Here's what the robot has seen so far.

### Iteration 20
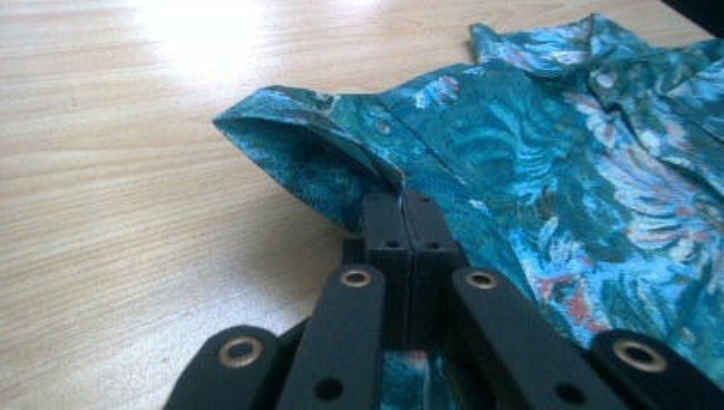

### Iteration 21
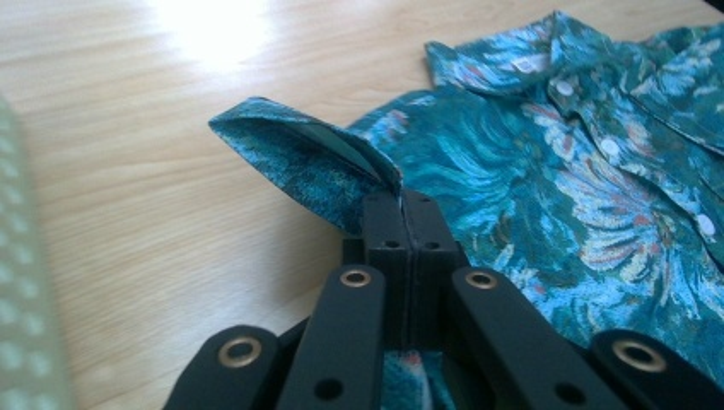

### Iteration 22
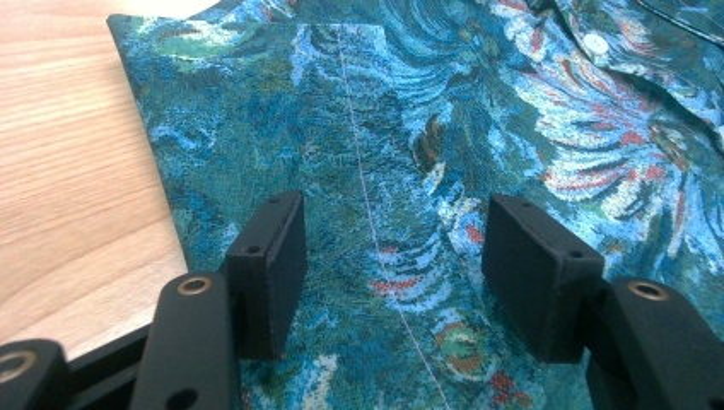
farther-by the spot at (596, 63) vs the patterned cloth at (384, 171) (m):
0.065
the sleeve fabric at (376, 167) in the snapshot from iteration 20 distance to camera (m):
0.117
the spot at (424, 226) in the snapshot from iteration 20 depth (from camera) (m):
0.092
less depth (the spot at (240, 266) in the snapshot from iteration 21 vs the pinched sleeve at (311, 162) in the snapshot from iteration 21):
pinched sleeve at (311, 162) in the snapshot from iteration 21
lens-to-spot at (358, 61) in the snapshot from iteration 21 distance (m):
0.262
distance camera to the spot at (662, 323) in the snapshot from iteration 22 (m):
0.057
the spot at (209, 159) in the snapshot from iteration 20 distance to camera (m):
0.171
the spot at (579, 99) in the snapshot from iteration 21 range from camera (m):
0.261
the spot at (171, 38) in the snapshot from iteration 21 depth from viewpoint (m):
0.249
